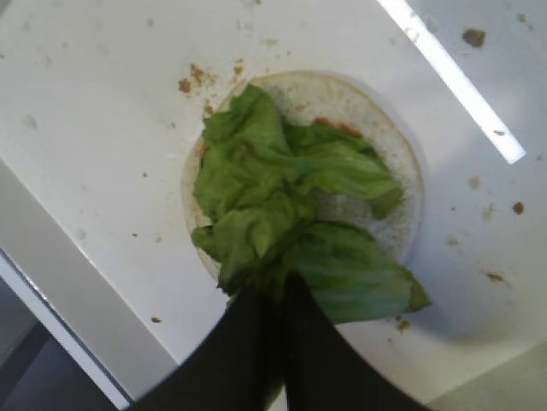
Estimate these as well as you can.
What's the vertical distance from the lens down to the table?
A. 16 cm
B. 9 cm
A. 16 cm
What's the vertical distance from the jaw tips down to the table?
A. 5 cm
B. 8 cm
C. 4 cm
A. 5 cm
